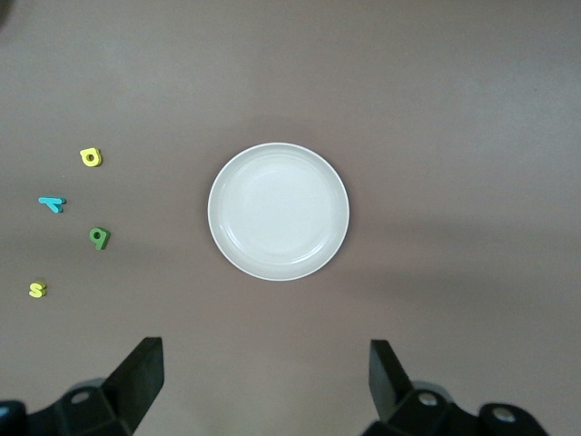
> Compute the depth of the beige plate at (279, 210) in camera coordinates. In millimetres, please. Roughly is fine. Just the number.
511
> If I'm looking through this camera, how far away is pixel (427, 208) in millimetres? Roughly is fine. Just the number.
507
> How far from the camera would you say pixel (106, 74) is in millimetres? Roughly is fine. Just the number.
482
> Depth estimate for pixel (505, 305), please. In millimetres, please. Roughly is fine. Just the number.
536
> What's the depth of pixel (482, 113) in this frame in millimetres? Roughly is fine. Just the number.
475
